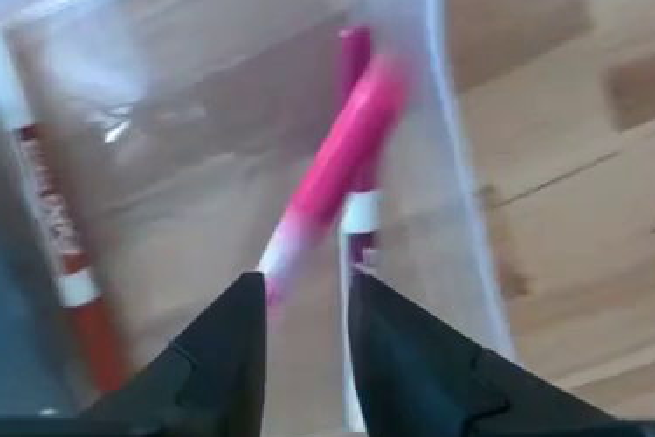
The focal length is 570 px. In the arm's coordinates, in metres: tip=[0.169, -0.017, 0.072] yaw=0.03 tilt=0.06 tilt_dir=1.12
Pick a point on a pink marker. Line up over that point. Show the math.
Pink marker: at (332, 173)
Going straight down, the gripper lands at: (289, 196)
Offset right in the image ~ 0.010 m
Offset up in the image ~ 0.013 m
Image right, in the arm's axes = (cos(yaw), sin(yaw)) = (cos(0.03), sin(0.03)) = (1.000, 0.030)
Image up, in the arm's axes = (-sin(yaw), cos(yaw)) = (-0.030, 1.000)
Move = offset right * image right + offset up * image up = 0.010 * (1.000, 0.030) + 0.013 * (-0.030, 1.000) = (0.010, 0.013) m
New position = tip + move = (0.169, -0.017) + (0.010, 0.013) = (0.179, -0.004) m
Length of the move = sqrt(0.010**2 + 0.013**2) = 0.016 m
Lined up to begin with (within 0.02 m)? 0.016 < 0.02, so yes
